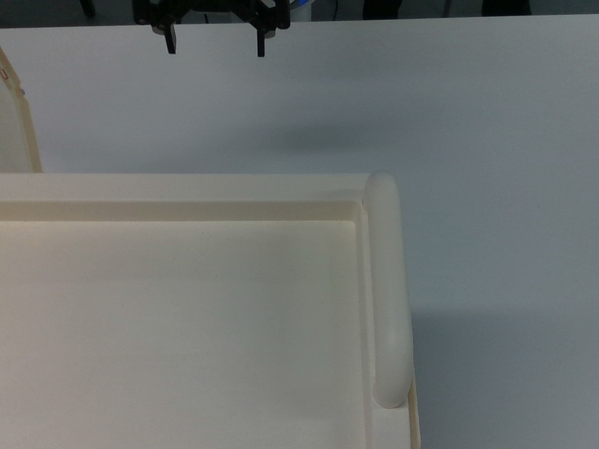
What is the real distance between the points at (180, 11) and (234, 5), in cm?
5.4
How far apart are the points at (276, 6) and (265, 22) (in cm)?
2.5
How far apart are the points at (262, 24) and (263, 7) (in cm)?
2.0
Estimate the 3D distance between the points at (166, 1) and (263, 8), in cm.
9.5
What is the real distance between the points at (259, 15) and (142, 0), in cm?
11.5
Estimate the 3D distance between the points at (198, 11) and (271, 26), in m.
0.074
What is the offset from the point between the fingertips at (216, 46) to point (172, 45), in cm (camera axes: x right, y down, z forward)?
-4.2, 0.4, -1.7
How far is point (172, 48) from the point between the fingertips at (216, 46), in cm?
4.7
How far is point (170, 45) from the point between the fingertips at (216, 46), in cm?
4.8
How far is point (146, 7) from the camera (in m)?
0.609
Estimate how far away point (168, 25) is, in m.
0.630
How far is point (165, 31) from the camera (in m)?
0.640
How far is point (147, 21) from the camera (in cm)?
62.4
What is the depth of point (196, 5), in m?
0.598
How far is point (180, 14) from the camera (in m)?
0.611
